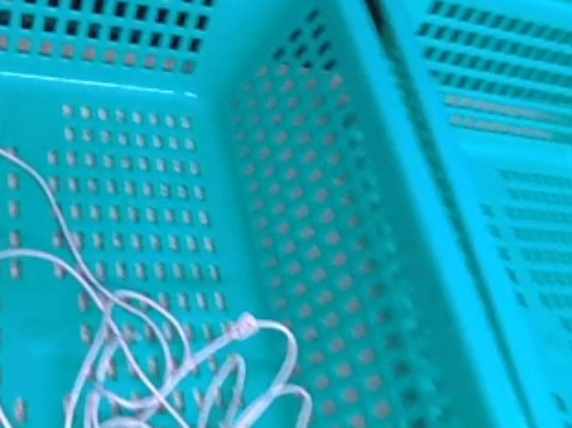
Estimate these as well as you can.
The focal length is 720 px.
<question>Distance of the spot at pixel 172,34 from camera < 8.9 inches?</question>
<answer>No.</answer>
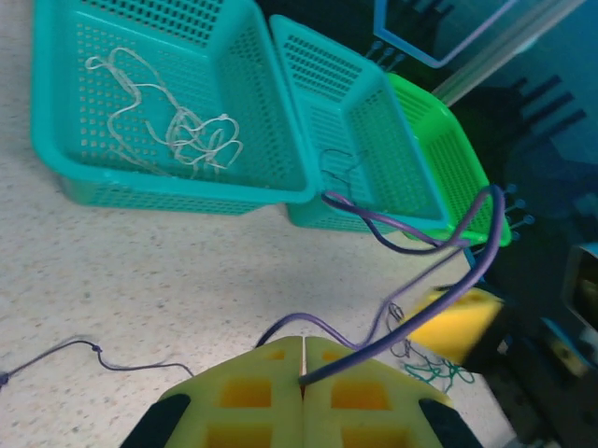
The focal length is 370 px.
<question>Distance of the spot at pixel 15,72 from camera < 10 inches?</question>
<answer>No.</answer>
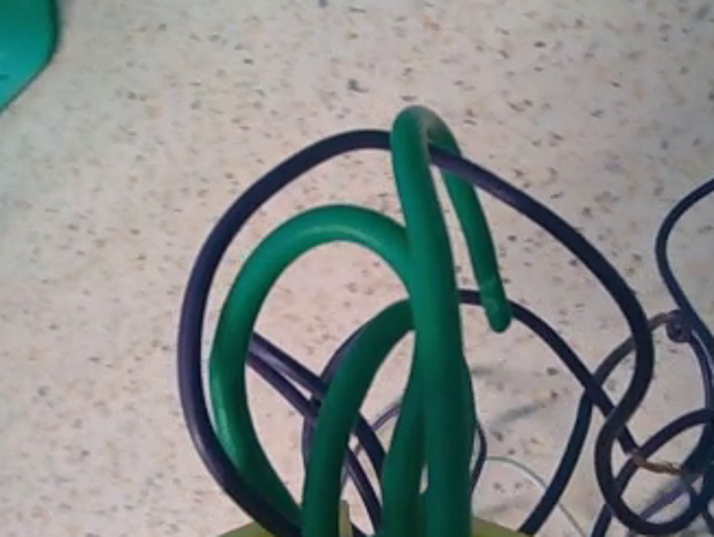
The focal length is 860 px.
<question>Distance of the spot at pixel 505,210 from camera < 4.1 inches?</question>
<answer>No.</answer>
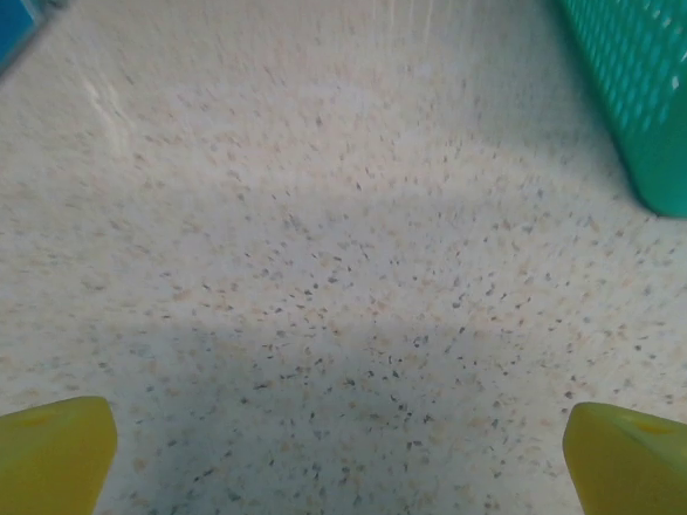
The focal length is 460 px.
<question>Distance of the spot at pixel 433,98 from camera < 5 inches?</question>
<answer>No.</answer>
